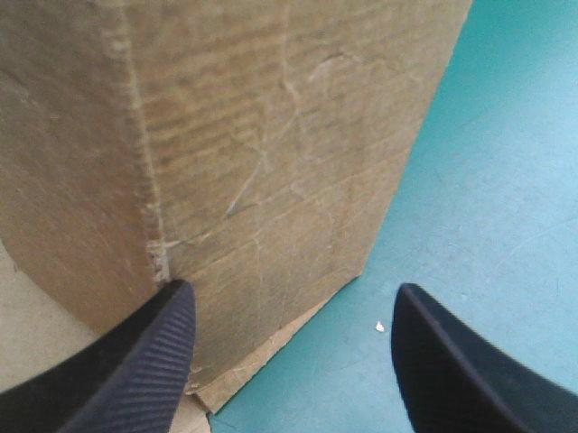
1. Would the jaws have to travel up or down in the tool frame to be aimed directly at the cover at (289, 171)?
up
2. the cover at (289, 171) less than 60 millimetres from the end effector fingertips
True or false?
true
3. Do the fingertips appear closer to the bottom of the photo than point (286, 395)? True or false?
false
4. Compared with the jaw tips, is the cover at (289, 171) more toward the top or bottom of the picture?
top
